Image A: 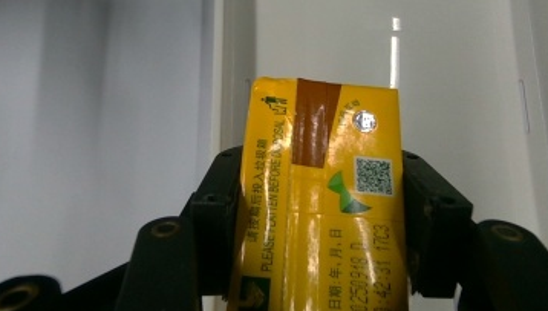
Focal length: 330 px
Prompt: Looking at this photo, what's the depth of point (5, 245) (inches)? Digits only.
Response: 7.9

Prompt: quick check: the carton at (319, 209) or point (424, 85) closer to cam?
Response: carton at (319, 209)

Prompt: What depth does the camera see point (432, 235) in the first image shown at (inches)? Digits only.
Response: 2.7

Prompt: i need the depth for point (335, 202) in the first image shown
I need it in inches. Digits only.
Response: 3.1

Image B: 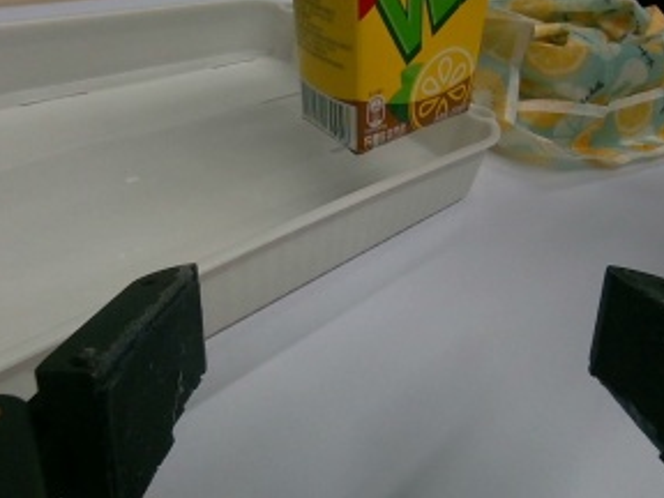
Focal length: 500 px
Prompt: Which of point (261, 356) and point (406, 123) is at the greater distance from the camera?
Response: point (406, 123)

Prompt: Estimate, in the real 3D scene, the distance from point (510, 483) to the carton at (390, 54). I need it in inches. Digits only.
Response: 6.3

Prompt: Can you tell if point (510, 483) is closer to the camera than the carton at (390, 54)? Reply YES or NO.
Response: YES

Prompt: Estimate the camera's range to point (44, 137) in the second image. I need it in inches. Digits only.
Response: 10.5

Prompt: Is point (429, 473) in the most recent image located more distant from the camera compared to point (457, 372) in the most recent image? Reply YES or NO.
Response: NO

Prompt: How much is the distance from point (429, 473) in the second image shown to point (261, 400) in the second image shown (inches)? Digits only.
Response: 2.4

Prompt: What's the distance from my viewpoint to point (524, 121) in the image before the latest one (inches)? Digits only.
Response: 8.2

